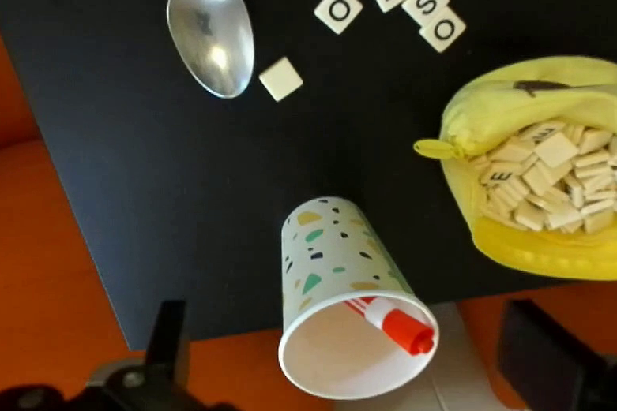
Q: Is the paper cup @ (332,264)'s width bigger than 50 millimeters?
A: Yes
Q: Okay, the yellow bowl-like pouch @ (566,264) versus the marker @ (400,326): which one's closer to the camera?
A: The marker
Q: How long would the paper cup @ (332,264) be if I held it up to a ruler? A rough figure will do.
A: 118 millimeters
